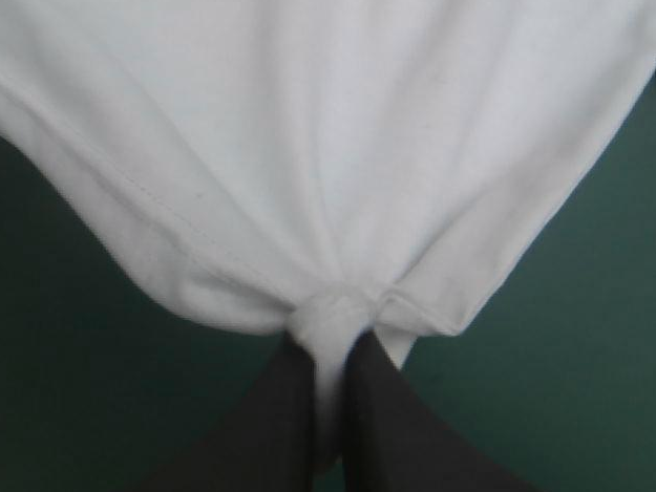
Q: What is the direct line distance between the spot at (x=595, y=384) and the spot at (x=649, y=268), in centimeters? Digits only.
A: 6.4
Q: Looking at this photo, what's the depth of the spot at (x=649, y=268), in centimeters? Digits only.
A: 26.1
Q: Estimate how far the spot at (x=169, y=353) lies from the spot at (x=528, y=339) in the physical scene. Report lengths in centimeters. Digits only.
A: 19.1
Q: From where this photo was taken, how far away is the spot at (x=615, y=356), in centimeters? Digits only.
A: 26.6
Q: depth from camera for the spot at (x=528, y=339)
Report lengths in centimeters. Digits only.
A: 26.9
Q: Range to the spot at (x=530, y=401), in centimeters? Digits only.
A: 27.2
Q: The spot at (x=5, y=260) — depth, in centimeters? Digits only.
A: 29.5
